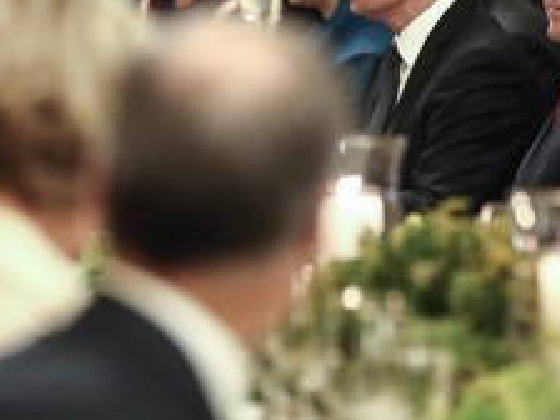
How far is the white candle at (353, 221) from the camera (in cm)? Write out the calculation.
Endpoints: (350, 175), (350, 259)
Real span ≈ 12.0 cm
Apparent span = 259 - 175 = 84 px
Focal length ≈ 5630 px
Depth = focal length · real span / apparent span = 5630 · 12.0 / 84 = 804.3 cm
